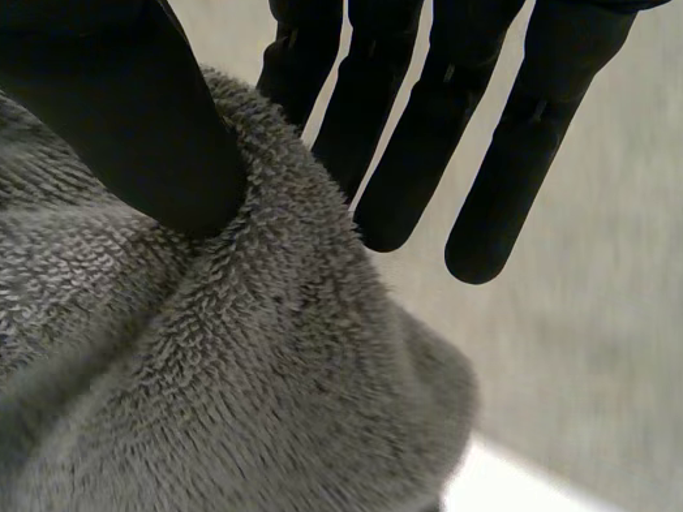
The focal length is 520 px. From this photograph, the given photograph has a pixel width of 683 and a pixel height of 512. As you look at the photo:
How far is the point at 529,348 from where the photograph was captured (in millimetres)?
581

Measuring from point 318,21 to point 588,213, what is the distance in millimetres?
493

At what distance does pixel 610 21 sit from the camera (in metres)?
0.101

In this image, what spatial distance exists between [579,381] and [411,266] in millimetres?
220

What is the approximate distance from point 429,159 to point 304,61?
41mm

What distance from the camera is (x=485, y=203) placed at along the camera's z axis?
126 mm

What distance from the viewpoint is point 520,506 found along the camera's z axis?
48.2 centimetres

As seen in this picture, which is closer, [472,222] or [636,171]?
[472,222]

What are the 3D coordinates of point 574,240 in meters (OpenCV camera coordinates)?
(0.246, -0.016, 0.555)

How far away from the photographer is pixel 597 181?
1.777 feet

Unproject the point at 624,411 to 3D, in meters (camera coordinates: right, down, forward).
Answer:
(0.300, 0.165, 0.553)

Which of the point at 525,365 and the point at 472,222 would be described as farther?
the point at 525,365

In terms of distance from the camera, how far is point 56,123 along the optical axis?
60 mm

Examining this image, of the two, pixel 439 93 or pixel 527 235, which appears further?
pixel 527 235

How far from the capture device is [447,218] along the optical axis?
59.6 centimetres

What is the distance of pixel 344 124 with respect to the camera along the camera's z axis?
0.455 feet

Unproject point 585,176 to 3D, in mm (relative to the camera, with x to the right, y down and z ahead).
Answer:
(253, -82, 545)

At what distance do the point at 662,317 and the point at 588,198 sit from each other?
0.462ft

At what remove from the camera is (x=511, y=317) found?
1.919 ft

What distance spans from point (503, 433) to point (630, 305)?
19.8 centimetres

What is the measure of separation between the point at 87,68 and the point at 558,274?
22.54 inches
